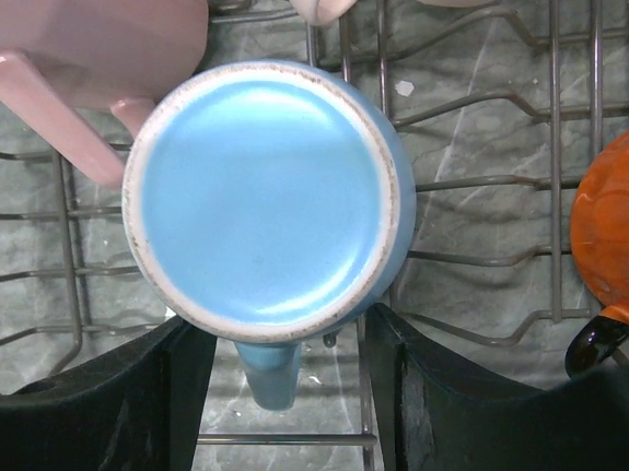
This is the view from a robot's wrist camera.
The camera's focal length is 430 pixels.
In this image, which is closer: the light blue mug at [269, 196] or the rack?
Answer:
The light blue mug
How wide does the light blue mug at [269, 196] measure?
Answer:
6 centimetres
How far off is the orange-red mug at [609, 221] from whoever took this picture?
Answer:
15 centimetres
